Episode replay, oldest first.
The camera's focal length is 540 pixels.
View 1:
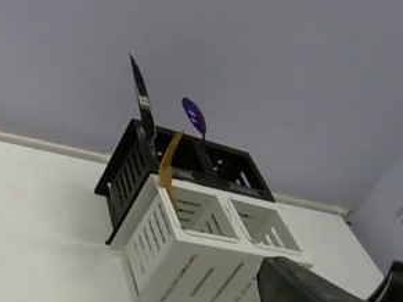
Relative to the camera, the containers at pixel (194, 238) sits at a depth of 56 cm.
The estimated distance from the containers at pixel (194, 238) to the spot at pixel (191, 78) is 35 cm.
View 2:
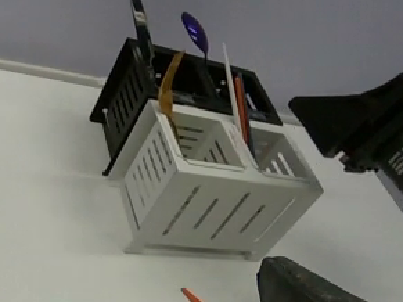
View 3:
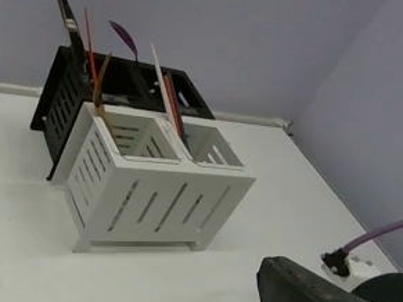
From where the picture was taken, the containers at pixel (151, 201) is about 59 cm away.
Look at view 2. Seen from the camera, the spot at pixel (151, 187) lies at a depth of 56 cm.
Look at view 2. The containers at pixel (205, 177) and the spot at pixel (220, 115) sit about 11 cm from each other.
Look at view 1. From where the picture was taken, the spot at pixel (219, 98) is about 88 cm away.
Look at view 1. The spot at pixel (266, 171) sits 102 cm from the camera.
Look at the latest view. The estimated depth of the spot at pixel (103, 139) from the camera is 55 cm.
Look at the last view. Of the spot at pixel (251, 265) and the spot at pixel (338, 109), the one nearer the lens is the spot at pixel (251, 265).
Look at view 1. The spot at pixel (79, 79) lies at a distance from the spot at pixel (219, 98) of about 23 cm.
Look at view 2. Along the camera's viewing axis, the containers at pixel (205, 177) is 53 cm out.
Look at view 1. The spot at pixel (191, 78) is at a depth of 84 cm.
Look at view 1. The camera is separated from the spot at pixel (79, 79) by 77 cm.
